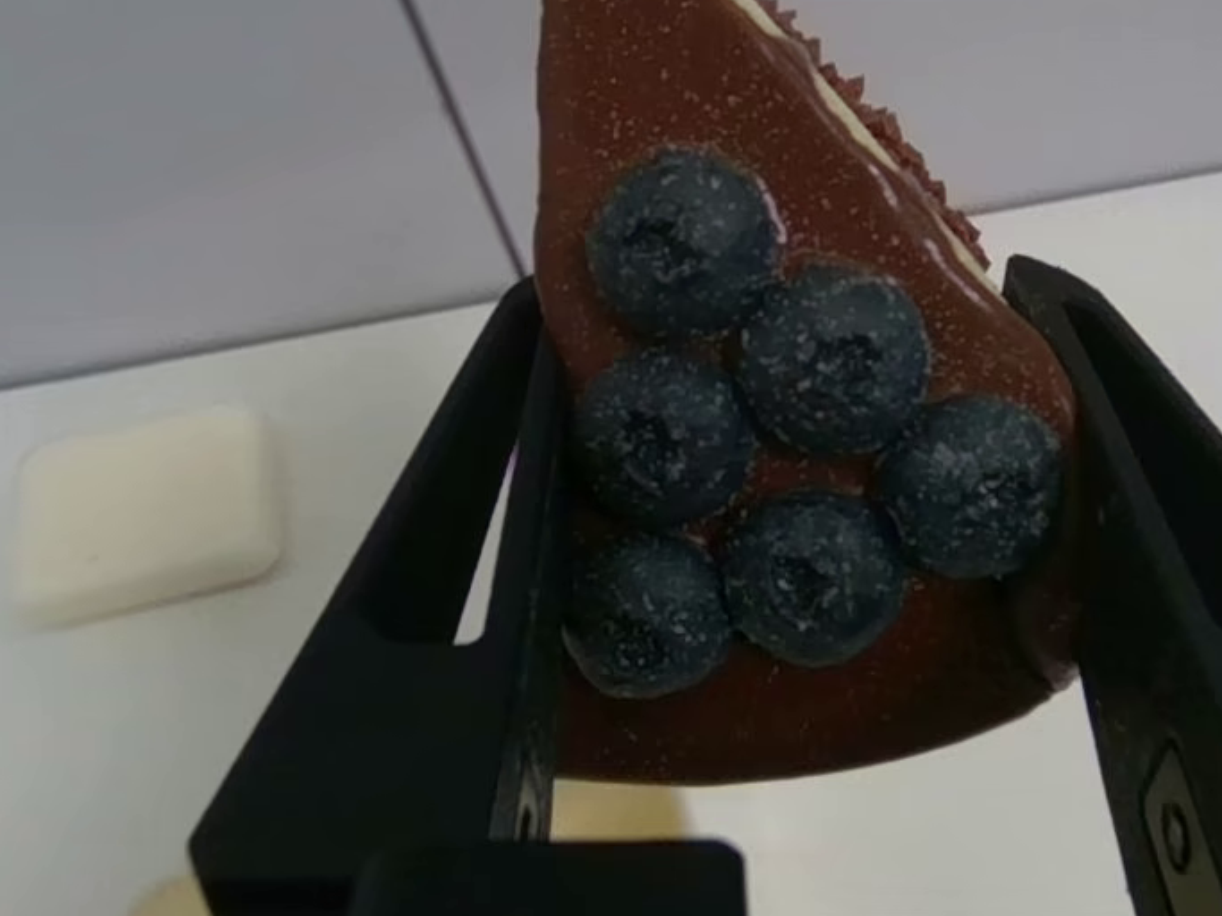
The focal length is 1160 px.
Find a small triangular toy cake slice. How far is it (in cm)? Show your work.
Position in the image: (772, 423)
Edge pixels: (542, 300), (989, 277)
Apparent span = sqrt((989 - 542)**2 + (300 - 277)**2) = 448 px
Physical span ~ 4.4 cm
Depth = focal length * physical span / apparent span = 1160 * 4.4 / 448 = 11.4 cm
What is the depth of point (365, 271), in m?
0.414
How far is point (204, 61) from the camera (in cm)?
31.5
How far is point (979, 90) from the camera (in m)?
0.377
